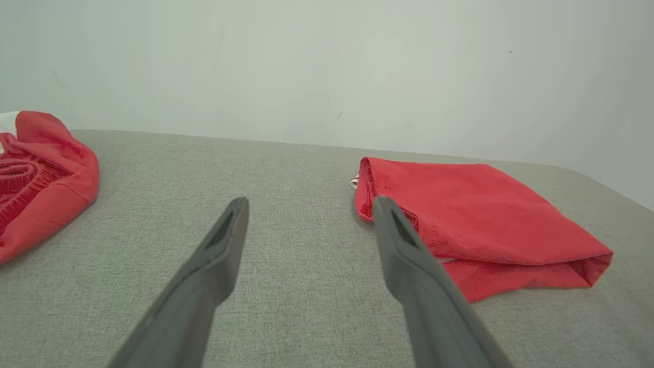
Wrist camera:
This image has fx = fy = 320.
<question>How far into the scene is the folded garment seen at (487, 222), counting from the camera?</question>
<answer>approximately 294 mm</answer>
<question>How far into the scene is the spot at pixel (29, 264), counting from the camera?</question>
<answer>approximately 208 mm</answer>
<question>How far into the scene is the spot at pixel (287, 236), counting from the camera?</question>
<answer>approximately 276 mm</answer>
<question>How far into the scene is the spot at pixel (483, 81), counting from the camera?</question>
<answer>approximately 748 mm</answer>
<question>How far into the scene is the spot at pixel (213, 70), counting from the camera?</question>
<answer>approximately 625 mm</answer>
